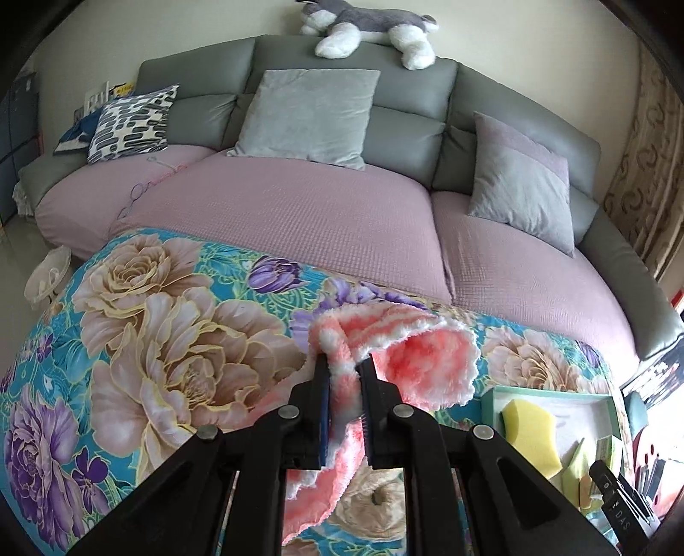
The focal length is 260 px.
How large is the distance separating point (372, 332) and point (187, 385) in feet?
0.706

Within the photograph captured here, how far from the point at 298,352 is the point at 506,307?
374 millimetres

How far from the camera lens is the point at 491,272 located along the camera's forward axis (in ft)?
1.494

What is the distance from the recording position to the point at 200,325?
0.893ft

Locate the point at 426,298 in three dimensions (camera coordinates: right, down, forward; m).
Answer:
(0.137, 0.006, 0.405)

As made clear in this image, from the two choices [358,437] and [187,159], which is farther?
[187,159]

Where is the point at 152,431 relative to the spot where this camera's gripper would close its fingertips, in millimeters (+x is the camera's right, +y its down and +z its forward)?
(-184, 99, 51)

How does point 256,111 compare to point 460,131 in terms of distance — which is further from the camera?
point 460,131

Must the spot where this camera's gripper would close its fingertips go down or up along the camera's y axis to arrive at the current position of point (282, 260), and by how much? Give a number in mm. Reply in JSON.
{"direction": "up", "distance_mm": 86}

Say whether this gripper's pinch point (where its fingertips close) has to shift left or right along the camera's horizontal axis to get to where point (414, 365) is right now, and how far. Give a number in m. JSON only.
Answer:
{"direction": "right", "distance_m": 0.037}

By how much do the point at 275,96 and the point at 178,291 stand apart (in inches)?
26.95

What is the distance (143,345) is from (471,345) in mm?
314

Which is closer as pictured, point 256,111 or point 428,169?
point 256,111

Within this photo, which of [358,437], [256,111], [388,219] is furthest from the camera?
[256,111]

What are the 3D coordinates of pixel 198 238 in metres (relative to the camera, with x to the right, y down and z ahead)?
(-0.240, -0.095, 0.390)

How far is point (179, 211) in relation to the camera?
0.439 meters

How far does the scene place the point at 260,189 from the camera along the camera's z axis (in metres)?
0.512

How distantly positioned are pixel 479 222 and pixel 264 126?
25.66 inches

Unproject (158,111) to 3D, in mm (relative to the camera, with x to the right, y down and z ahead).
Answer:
(-743, -747, 676)

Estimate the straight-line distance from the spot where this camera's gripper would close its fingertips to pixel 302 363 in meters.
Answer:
0.148

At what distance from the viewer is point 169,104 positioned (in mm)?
709

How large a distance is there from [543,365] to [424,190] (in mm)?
633

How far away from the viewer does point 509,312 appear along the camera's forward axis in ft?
1.328

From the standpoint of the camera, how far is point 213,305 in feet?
0.964

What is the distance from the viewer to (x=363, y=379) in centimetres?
9.6

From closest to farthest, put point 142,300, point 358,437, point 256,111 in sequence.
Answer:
point 358,437 → point 142,300 → point 256,111

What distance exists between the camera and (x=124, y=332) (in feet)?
0.769
